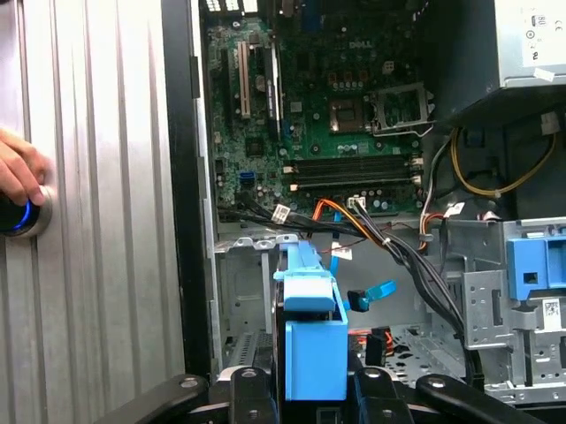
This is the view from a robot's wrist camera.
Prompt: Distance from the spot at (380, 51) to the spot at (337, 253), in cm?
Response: Roughly 24 cm in a straight line.

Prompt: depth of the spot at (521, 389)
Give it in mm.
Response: Close to 263 mm.

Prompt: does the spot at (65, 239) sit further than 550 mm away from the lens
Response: no

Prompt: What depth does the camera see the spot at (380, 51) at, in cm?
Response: The depth is 41 cm.

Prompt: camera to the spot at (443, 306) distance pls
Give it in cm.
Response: 31 cm, roughly.

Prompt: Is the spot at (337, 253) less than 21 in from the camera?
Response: yes

